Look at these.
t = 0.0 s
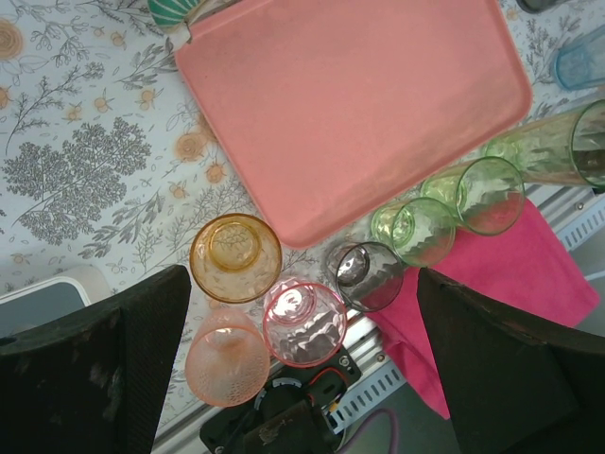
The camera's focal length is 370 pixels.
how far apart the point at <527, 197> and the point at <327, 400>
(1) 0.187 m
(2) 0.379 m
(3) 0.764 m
2

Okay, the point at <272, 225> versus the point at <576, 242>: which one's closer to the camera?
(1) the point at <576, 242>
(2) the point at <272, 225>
2

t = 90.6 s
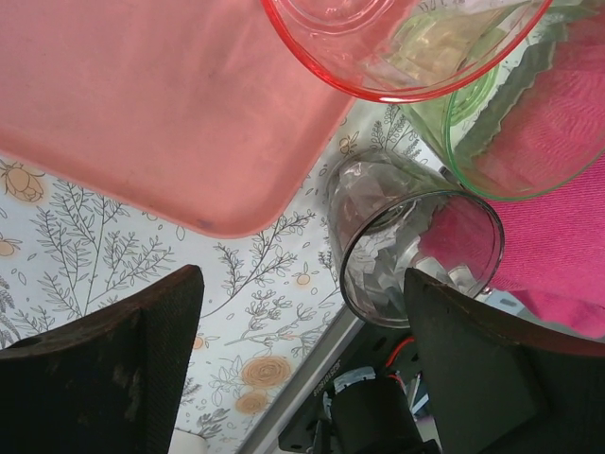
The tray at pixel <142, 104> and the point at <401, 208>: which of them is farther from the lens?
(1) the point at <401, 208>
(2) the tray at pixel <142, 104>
1

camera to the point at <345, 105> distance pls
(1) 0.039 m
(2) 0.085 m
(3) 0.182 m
3

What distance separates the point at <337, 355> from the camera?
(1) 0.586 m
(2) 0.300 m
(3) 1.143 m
2

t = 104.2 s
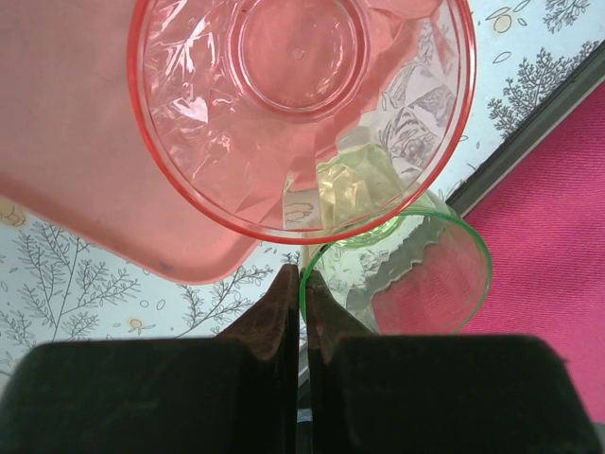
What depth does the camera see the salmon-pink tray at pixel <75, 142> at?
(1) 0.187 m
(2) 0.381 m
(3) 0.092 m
1

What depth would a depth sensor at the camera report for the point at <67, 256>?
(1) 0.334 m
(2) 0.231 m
2

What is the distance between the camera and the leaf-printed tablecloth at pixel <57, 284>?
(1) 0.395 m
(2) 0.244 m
2

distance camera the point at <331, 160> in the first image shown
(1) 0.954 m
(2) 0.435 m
2

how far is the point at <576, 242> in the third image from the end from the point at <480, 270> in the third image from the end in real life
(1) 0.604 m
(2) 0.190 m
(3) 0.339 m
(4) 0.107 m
2

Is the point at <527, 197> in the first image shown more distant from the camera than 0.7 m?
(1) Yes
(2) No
2

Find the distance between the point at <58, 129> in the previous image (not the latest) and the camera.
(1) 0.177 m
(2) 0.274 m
1

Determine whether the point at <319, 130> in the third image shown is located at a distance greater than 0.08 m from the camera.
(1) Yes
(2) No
1

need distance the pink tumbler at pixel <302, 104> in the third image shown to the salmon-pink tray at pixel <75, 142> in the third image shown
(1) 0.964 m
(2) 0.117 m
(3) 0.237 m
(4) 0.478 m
2

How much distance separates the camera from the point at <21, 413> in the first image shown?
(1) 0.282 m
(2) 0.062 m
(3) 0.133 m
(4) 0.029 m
2

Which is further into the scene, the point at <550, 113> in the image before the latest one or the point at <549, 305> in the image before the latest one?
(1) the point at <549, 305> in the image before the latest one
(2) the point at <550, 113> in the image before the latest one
1

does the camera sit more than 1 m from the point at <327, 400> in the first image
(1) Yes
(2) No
2

